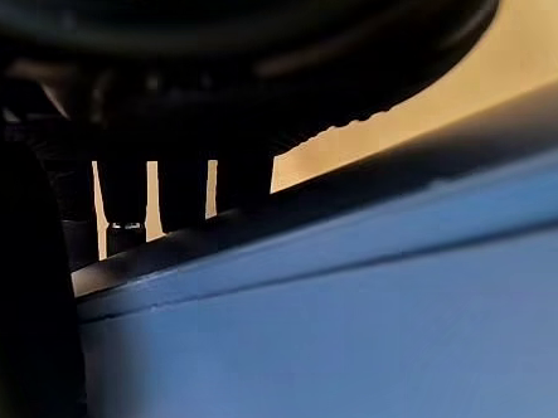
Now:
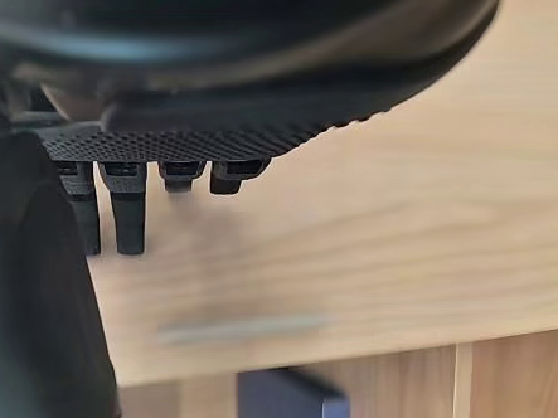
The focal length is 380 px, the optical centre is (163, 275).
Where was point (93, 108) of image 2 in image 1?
on the gripper
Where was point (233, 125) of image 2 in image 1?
on the gripper
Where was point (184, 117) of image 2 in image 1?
on the gripper
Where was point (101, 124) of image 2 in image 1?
on the gripper
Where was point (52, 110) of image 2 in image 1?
on the gripper
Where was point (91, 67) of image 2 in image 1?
on the gripper
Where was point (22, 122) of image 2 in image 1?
on the gripper
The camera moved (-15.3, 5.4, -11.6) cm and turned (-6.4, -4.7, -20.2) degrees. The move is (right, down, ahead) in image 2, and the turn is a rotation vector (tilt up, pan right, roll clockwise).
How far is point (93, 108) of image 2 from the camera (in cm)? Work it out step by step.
Match in image 1: it moves with the camera, so can't triangulate
Estimated depth: about 6.1 cm
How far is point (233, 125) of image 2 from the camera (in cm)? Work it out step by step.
Match in image 1: it moves with the camera, so can't triangulate
Estimated depth: about 6.7 cm
